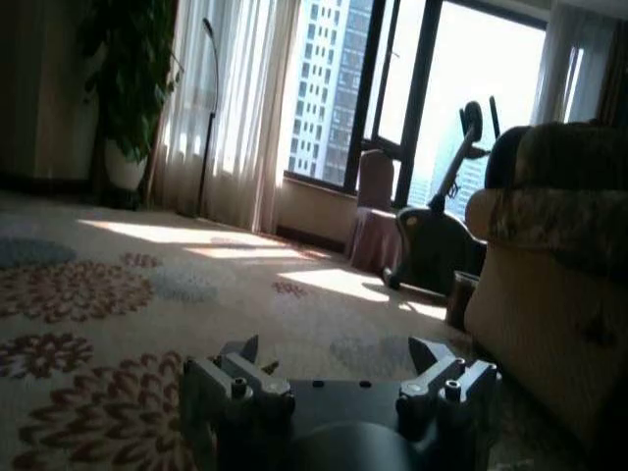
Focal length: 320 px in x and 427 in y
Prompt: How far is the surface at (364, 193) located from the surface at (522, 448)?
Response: roughly 245 centimetres

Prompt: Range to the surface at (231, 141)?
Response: roughly 329 centimetres

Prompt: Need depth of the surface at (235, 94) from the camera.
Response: roughly 326 centimetres

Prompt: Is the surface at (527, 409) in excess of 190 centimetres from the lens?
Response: no

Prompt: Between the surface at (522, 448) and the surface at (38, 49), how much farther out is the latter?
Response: roughly 131 centimetres

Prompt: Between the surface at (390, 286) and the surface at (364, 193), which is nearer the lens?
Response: the surface at (390, 286)

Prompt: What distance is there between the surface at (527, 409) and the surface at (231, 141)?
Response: roughly 295 centimetres

